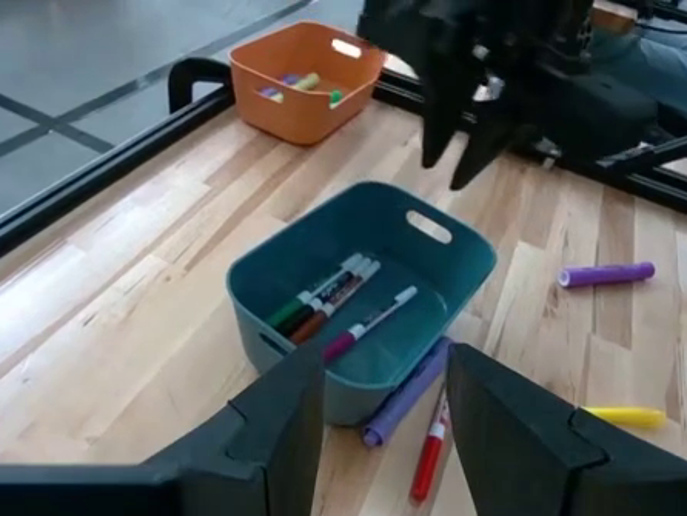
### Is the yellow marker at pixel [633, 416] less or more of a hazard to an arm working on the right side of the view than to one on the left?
more

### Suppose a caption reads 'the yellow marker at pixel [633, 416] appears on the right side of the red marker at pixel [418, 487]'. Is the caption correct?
yes

